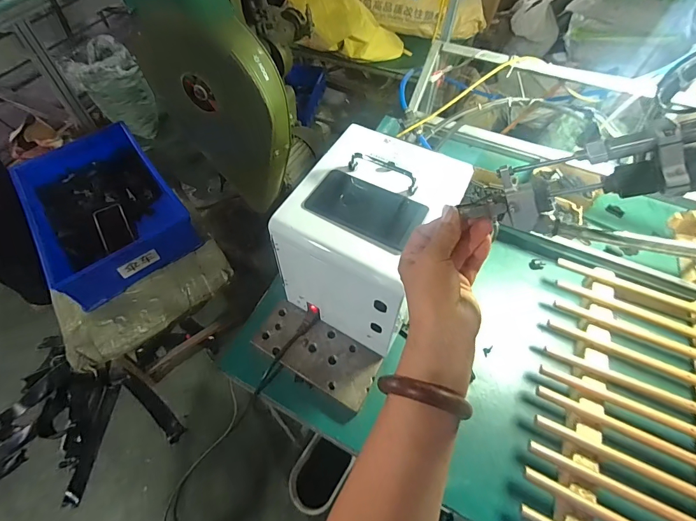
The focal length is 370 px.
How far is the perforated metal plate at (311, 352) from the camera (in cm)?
66.9
